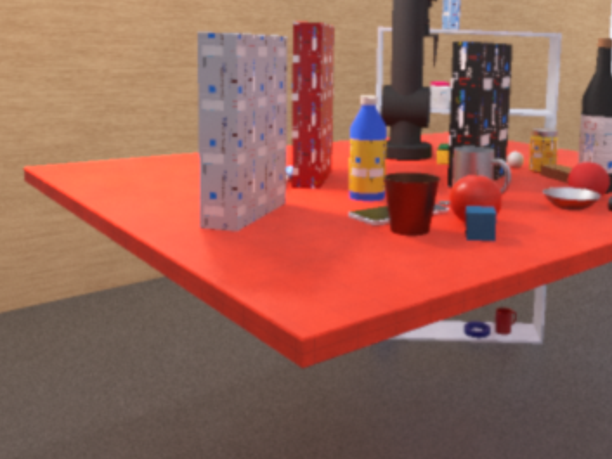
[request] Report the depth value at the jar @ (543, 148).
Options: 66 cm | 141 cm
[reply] 141 cm
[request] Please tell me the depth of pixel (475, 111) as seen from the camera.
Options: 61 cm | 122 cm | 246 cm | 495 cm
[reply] 122 cm
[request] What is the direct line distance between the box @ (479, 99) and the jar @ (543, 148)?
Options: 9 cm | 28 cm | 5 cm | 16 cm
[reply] 28 cm
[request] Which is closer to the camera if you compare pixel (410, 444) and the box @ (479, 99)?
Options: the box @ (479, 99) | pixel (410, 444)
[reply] the box @ (479, 99)
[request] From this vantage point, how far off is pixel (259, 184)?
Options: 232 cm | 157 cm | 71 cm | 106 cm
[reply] 106 cm
